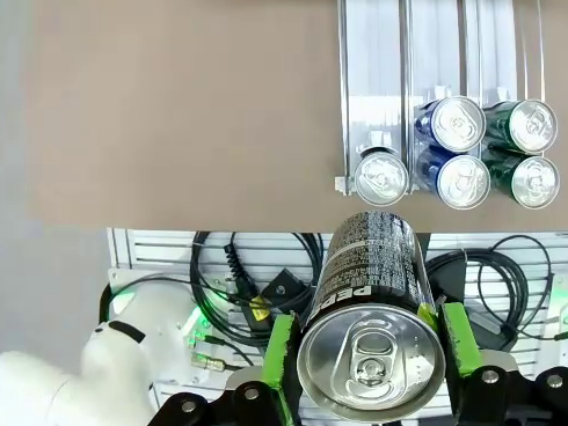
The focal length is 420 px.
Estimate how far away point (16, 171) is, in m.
1.473
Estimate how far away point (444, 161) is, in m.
0.379
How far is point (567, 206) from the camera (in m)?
0.520
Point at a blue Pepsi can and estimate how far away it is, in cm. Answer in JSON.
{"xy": [459, 181], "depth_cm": 37.7}
